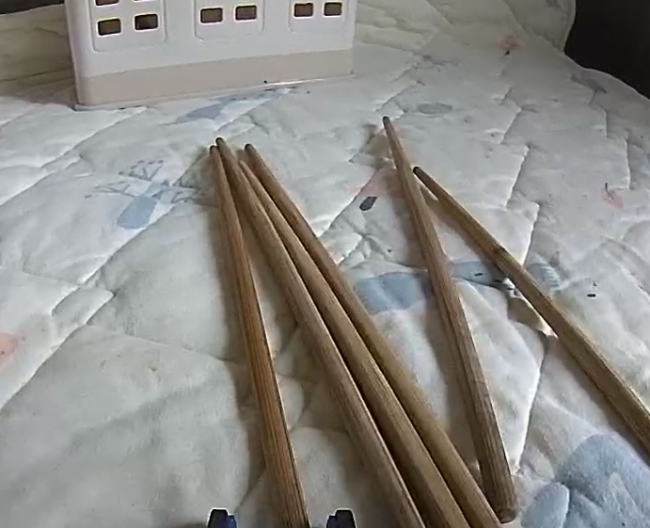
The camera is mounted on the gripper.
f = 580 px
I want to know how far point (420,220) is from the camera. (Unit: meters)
0.230 metres
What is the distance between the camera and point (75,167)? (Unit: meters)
0.264 metres
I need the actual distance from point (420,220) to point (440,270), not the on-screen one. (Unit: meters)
0.035 metres
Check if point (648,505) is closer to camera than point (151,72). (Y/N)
Y
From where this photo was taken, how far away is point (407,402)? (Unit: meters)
0.149 metres
